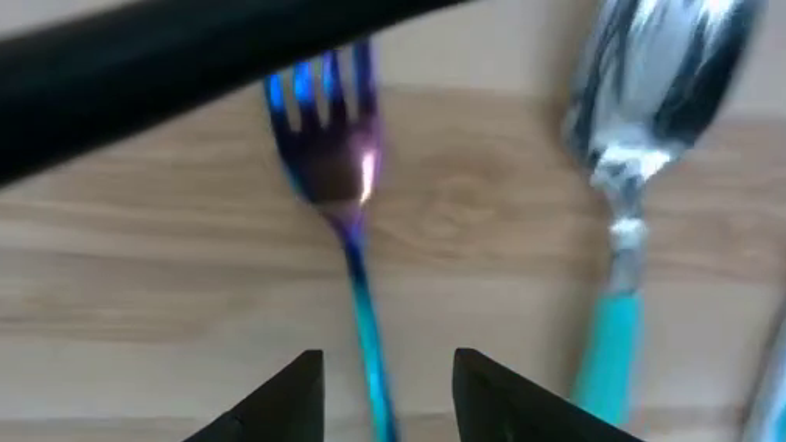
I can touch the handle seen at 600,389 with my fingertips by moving 6.9 centimetres right, 3.1 centimetres down and 4.3 centimetres forward.
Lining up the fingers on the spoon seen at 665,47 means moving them 6.3 centimetres right and 6.8 centimetres up.
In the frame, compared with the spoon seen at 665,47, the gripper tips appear lower.
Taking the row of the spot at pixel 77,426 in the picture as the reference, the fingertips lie above it.
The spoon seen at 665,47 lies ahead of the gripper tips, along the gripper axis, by 3.2 centimetres.
